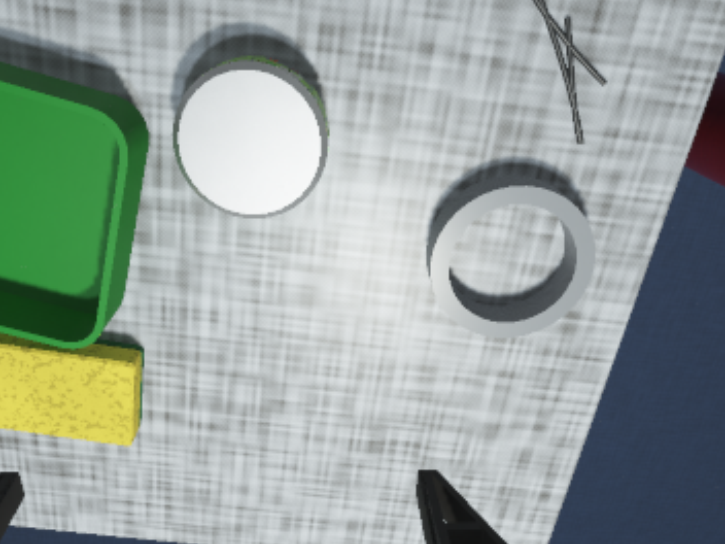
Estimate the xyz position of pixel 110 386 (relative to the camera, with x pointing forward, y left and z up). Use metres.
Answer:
(0.423, 0.167, -0.076)

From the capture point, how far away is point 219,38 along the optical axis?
0.371 m

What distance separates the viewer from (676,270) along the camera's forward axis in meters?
1.473

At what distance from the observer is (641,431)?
1636 millimetres

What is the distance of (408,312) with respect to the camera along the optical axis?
438 millimetres

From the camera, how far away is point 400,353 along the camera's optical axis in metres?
0.450

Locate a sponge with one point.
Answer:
[60, 388]

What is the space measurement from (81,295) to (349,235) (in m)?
0.180

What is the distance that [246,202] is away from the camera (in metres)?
0.371

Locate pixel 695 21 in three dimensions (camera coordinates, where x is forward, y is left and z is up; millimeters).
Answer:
(377, -179, 134)

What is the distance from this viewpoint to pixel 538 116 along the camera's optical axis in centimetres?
39.3

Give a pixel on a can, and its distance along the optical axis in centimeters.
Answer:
(252,137), 35.7 centimeters

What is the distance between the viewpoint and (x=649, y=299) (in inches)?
58.99
